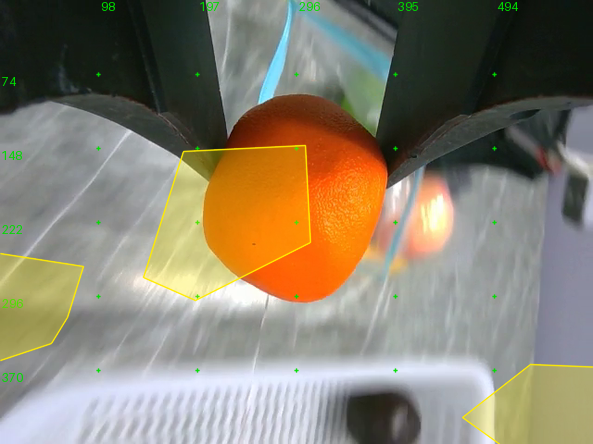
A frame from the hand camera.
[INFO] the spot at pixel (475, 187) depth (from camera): 49 cm
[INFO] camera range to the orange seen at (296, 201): 11 cm
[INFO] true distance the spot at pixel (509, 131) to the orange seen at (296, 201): 24 cm
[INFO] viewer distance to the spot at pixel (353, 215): 12 cm
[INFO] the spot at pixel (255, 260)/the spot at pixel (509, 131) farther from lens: the spot at pixel (509, 131)
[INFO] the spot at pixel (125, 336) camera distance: 25 cm
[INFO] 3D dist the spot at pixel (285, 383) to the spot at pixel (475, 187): 36 cm
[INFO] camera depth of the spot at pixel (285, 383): 31 cm
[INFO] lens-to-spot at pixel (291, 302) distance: 32 cm
